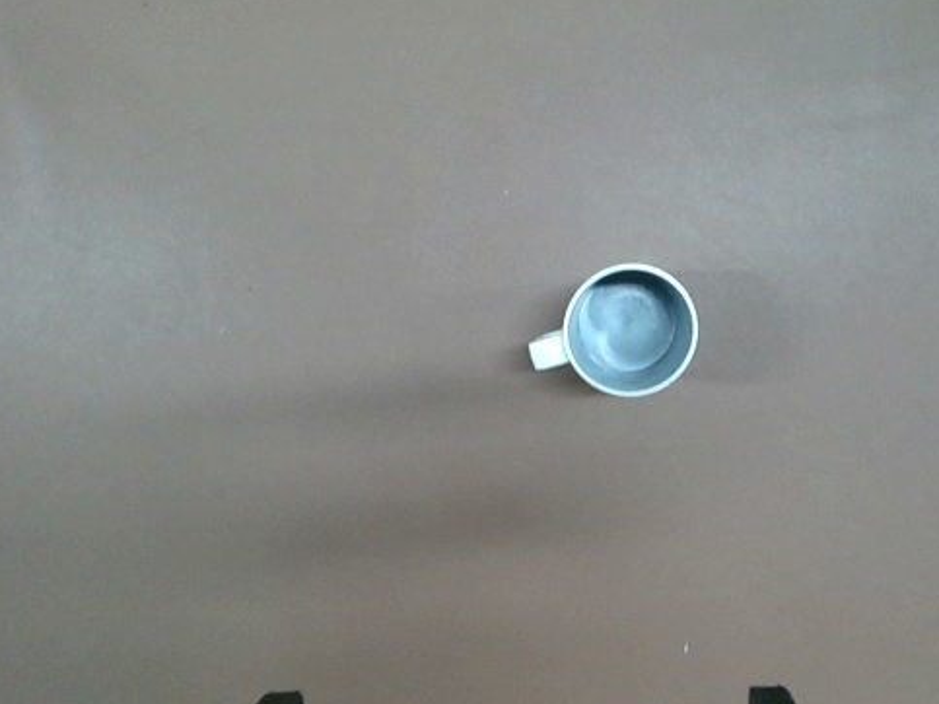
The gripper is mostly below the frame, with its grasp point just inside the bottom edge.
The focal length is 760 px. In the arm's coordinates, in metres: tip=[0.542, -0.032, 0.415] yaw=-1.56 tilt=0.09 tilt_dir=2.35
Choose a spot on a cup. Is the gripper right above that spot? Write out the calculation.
Cup: at (625, 337)
Going straight down, the gripper lands at: (596, 407)
Gap right in the image: about 0.022 m
Gap up in the image: about 0.053 m
Image right, in the arm's axes = (cos(yaw), sin(yaw)) = (cos(-1.56), sin(-1.56)) = (0.011, -1.000)
Image up, in the arm's axes = (-sin(yaw), cos(yaw)) = (1.000, 0.011)
Move = gap right * image right + gap up * image up = 0.022 * (0.011, -1.000) + 0.053 * (1.000, 0.011) = (0.053, -0.021) m
Target = tip + move = (0.542, -0.032) + (0.053, -0.021) = (0.595, -0.053) m
Distance to move = sqrt(0.053^2 + (-0.021)^2) = 0.057 m
Lined up (within 0.02 m)? 0.057 >= 0.02, so no
